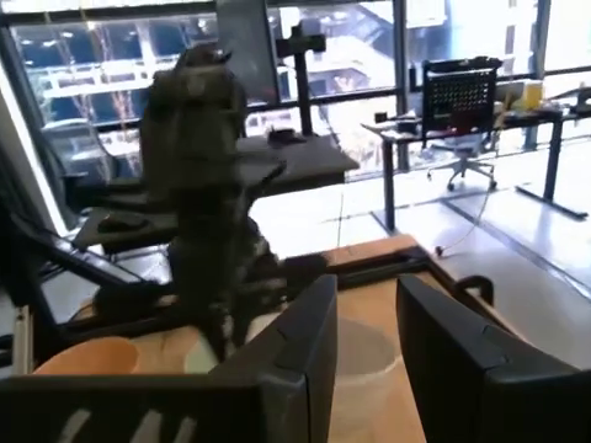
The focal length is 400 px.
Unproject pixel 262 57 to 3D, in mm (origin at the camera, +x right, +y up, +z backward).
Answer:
(-84, 437, -1073)

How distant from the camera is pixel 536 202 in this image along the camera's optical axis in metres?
3.170

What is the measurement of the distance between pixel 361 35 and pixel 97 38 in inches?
87.10

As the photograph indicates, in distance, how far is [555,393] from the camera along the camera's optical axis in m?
0.040

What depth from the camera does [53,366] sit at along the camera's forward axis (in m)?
0.609

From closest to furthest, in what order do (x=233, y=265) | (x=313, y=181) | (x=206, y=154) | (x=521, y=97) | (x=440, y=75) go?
(x=206, y=154), (x=233, y=265), (x=313, y=181), (x=440, y=75), (x=521, y=97)

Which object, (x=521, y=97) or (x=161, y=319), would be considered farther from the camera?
(x=521, y=97)

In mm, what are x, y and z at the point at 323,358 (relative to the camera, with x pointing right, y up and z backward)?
(5, -25, -71)

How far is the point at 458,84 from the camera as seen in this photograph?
226.5cm

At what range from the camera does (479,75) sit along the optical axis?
2269 millimetres

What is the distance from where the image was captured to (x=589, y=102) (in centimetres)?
254.3

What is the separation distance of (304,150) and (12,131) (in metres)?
2.879

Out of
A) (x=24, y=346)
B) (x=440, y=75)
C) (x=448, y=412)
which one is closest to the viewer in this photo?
(x=448, y=412)

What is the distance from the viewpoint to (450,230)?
9.589 feet

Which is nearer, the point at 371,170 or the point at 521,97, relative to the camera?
the point at 521,97

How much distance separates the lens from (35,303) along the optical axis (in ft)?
2.328

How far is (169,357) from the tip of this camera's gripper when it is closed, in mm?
671

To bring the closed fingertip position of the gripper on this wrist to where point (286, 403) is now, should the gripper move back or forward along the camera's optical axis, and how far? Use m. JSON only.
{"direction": "back", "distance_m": 0.064}

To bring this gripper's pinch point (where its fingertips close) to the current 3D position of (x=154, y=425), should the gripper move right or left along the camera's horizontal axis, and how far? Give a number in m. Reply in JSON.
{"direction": "left", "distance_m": 0.034}

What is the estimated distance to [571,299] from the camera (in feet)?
6.628

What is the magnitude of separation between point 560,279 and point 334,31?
2774mm

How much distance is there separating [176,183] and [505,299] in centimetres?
223.9

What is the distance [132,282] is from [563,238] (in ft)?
9.313

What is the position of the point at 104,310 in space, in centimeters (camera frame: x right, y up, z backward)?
(-37.9, -17.8, -83.5)

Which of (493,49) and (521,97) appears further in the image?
(493,49)

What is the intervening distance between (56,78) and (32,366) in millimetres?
3347

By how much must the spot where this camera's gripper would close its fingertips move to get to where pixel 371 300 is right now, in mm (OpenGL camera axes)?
(127, -135, -658)
